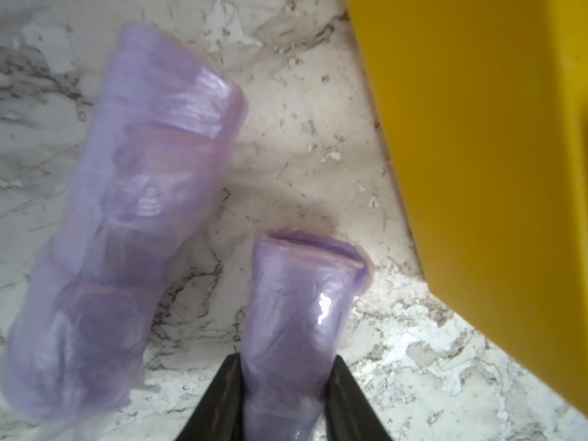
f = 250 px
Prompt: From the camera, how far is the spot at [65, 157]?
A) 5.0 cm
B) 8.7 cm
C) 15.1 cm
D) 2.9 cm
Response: B

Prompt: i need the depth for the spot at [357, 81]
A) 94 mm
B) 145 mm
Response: A

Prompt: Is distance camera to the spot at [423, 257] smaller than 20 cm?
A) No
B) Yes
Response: B

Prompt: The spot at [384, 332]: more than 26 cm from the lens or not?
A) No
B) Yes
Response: A

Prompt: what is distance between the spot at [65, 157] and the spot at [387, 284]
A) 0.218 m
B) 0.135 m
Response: B

